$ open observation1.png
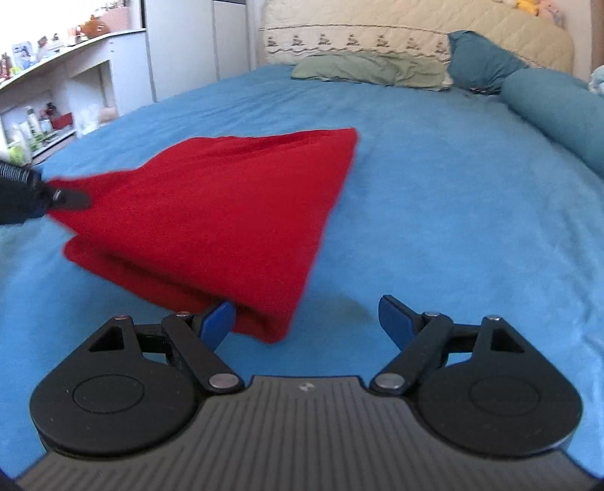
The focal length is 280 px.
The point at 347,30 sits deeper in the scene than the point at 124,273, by 96.1 cm.
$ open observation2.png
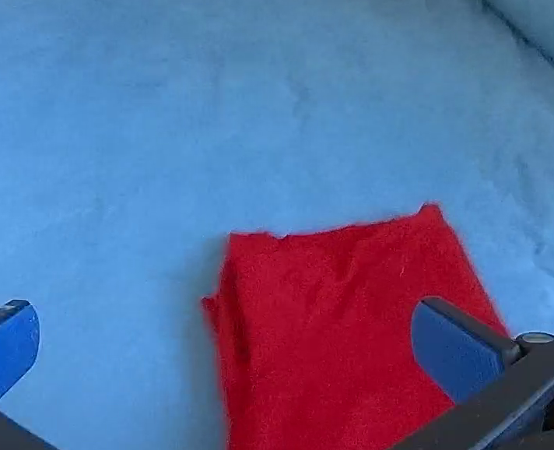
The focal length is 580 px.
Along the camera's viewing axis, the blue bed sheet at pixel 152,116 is 69.4 cm out.
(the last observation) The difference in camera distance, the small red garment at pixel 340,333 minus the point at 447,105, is -33.6 cm.
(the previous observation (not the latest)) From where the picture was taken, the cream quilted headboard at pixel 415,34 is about 99.7 cm away.
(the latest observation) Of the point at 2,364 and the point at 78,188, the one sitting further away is the point at 78,188.
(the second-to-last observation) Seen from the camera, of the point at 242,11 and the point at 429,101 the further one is the point at 242,11.
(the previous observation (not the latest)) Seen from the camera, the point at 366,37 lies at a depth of 110.0 cm.
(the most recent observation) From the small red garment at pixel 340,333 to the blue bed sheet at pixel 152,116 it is 39.5 cm.
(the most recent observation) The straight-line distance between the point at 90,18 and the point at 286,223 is 65.5 cm.
